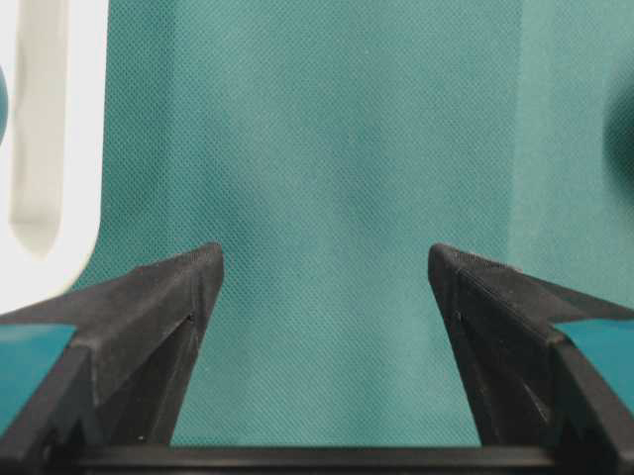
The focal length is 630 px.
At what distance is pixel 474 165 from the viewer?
0.223 meters

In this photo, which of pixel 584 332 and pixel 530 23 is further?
pixel 530 23

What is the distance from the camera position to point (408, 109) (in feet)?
0.724

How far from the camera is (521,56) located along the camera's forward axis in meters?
0.223

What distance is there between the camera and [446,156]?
0.222 metres

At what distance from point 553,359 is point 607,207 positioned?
15.2 cm

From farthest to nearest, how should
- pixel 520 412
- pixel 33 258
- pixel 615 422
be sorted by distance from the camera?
pixel 33 258
pixel 520 412
pixel 615 422

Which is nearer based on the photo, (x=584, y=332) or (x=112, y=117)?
(x=584, y=332)

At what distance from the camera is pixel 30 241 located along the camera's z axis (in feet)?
0.689

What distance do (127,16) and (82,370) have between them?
0.157 metres

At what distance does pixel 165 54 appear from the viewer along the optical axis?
0.215 meters

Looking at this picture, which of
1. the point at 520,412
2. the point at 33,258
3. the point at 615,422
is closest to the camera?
the point at 615,422

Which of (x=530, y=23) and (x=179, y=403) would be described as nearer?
(x=179, y=403)

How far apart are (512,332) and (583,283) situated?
0.132 meters

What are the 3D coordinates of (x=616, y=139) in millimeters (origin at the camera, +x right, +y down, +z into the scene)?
(111, -34, 226)

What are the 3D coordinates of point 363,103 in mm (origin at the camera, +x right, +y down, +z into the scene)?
(20, -45, 220)

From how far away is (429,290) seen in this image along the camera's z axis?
0.731ft

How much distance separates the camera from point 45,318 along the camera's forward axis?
0.344 ft

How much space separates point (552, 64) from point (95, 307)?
0.600 feet

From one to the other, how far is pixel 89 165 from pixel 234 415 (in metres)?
0.099

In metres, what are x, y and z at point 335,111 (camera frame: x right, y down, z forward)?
(0.010, -0.042, 0.219)

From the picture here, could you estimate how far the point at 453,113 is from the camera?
8.73 inches

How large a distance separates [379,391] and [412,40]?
0.124m
